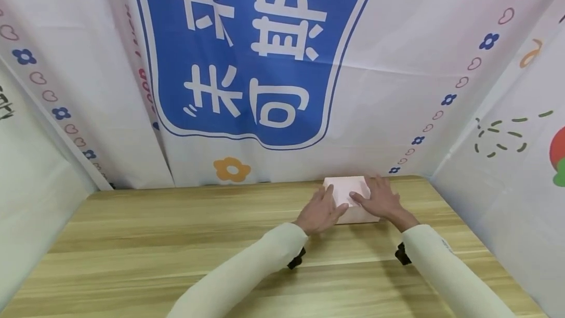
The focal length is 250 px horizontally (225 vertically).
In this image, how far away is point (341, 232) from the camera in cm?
59.8

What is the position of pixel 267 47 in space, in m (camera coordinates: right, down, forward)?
(-0.027, -0.226, 0.463)

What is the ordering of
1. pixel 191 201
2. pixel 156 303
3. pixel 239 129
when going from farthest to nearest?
1. pixel 191 201
2. pixel 239 129
3. pixel 156 303

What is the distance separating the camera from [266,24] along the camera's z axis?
1.443ft

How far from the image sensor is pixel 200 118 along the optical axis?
23.38 inches

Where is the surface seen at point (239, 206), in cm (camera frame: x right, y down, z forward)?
(-11.4, 14.2, 66.4)

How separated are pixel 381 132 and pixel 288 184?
0.303m

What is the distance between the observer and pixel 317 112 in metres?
0.562

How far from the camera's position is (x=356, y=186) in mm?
650

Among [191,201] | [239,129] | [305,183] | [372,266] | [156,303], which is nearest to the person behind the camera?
[156,303]

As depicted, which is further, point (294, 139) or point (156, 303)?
point (294, 139)

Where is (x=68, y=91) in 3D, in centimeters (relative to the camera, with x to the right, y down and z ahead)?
(-45.9, -16.2, 54.2)

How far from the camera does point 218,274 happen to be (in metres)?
0.337

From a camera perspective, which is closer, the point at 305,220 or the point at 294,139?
the point at 305,220

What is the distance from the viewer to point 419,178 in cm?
77.4

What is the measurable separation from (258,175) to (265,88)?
0.299 metres

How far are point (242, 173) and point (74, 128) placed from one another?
1.390ft

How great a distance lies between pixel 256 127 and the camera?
603 millimetres

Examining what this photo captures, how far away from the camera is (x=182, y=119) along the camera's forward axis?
0.599 meters

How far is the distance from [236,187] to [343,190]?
0.998ft

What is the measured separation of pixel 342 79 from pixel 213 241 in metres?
0.489

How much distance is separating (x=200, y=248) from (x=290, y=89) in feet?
1.427

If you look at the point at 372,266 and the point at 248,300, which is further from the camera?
the point at 372,266
